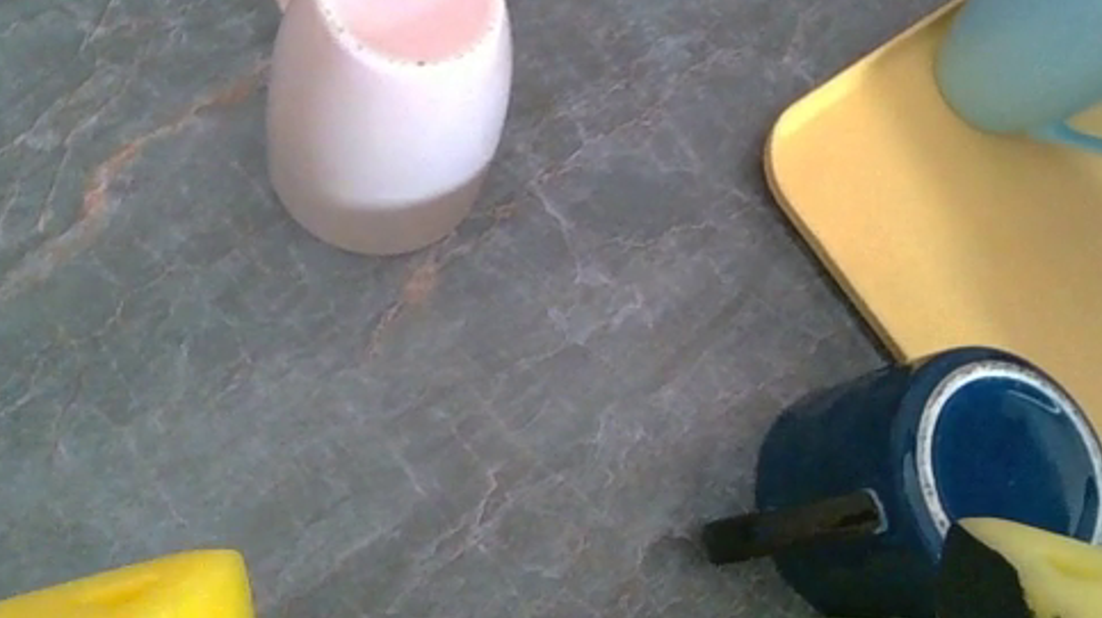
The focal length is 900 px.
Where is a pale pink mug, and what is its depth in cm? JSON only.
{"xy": [393, 83], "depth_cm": 24.2}
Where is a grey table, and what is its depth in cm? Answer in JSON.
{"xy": [67, 281], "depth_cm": 29.2}
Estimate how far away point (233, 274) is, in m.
0.31
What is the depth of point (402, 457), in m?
0.30
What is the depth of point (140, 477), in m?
0.28
